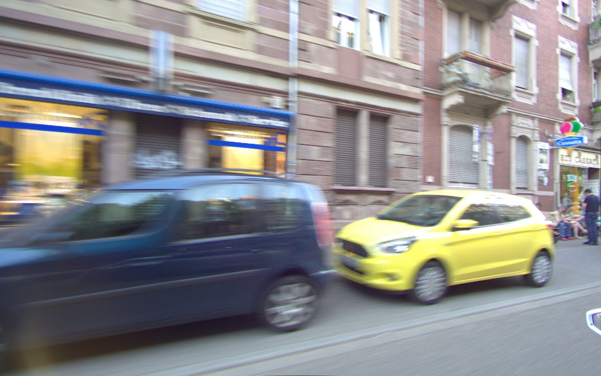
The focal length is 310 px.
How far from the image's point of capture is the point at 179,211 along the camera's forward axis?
2972mm

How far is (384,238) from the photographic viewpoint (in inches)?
164

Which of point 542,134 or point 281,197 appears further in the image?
point 542,134

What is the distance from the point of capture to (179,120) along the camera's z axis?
6548 mm

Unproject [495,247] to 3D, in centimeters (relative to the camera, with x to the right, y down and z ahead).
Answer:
(292, 83, 467)

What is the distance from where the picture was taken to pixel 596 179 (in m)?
14.2

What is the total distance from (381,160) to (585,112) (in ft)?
38.7

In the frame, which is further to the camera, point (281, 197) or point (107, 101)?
point (107, 101)

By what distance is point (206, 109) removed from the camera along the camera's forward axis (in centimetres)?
645

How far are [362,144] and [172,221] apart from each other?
6.30 m

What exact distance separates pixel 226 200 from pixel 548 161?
13752 mm

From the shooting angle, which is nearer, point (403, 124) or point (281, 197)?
point (281, 197)

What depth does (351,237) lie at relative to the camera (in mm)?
4430

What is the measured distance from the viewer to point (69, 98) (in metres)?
5.42

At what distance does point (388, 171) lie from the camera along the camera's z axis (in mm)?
8708

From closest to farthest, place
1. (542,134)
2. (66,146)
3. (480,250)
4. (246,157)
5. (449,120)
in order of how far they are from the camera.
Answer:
(480,250)
(66,146)
(246,157)
(449,120)
(542,134)

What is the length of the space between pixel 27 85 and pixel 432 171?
386 inches

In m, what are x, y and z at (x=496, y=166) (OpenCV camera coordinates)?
(6.93, -0.80, 11.00)

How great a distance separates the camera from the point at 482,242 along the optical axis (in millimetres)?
4581

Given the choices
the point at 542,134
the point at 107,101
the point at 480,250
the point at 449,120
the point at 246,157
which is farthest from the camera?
the point at 542,134

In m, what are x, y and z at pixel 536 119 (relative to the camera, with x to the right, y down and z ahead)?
(9.21, -2.65, 12.12)

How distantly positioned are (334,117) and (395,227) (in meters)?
4.51

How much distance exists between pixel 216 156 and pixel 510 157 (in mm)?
11901
